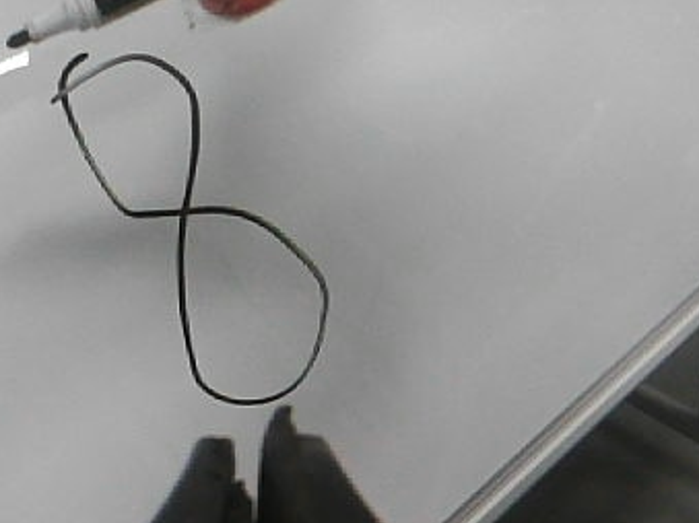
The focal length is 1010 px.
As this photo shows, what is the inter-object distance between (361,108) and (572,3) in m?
0.13

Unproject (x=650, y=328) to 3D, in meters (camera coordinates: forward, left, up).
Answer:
(0.538, -0.154, -0.035)

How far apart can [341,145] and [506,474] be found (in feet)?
0.58

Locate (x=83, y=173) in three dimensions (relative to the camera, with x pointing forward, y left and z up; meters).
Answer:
(0.385, 0.103, 0.034)

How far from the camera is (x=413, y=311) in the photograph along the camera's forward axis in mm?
462

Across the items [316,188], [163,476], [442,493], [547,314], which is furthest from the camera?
[547,314]

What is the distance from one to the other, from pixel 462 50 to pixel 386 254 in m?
0.10

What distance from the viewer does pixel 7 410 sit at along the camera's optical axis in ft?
1.20

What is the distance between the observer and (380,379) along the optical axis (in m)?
0.45

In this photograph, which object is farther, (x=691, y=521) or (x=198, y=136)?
(x=691, y=521)

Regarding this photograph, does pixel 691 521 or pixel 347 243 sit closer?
pixel 347 243

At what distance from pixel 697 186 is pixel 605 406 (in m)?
0.13

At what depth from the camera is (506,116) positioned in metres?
0.49

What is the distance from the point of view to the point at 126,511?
389 mm

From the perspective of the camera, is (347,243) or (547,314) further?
(547,314)

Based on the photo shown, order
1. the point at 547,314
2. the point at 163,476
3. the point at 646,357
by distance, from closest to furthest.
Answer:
the point at 163,476 < the point at 547,314 < the point at 646,357

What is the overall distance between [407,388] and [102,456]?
0.14 metres

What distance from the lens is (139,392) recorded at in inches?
15.47

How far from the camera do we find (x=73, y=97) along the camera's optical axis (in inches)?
15.10

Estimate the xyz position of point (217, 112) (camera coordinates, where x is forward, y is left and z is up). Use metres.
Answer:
(0.416, 0.055, 0.062)

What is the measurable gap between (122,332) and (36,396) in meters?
0.04

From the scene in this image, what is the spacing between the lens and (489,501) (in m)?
0.48

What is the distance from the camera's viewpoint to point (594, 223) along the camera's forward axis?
1.698 ft
